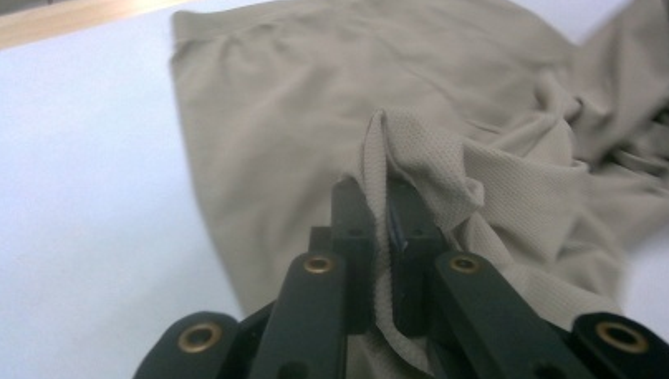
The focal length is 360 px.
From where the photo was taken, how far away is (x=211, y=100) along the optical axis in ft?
0.717

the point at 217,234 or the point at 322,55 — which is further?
the point at 322,55

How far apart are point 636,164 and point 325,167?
6.58 inches

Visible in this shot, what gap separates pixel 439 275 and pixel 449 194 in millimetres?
46

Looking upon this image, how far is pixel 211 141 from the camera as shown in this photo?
200 millimetres

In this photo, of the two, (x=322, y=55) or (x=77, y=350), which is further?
(x=322, y=55)

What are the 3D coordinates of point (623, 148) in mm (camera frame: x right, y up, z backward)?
(156, 22, -192)

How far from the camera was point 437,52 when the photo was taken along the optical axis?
0.259 metres

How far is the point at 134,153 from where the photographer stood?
195 mm

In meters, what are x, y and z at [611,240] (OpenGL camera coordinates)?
(0.133, -0.025, -0.170)

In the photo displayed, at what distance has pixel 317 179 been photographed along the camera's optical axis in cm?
18.7

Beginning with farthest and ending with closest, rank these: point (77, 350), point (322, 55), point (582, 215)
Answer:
point (322, 55) > point (582, 215) > point (77, 350)

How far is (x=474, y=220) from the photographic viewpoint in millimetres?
125

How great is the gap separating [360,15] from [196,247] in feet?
0.716

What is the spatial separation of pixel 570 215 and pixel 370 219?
12.4 centimetres

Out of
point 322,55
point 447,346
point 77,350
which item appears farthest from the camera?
point 322,55

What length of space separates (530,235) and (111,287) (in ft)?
0.586

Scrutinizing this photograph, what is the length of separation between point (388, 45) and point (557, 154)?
140 millimetres

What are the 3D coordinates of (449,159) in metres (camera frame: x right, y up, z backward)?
(0.034, 0.009, -0.106)

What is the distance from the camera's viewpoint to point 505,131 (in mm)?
215

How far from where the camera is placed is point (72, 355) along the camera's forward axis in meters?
0.135

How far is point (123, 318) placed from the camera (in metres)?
0.144

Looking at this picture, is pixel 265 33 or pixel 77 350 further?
pixel 265 33
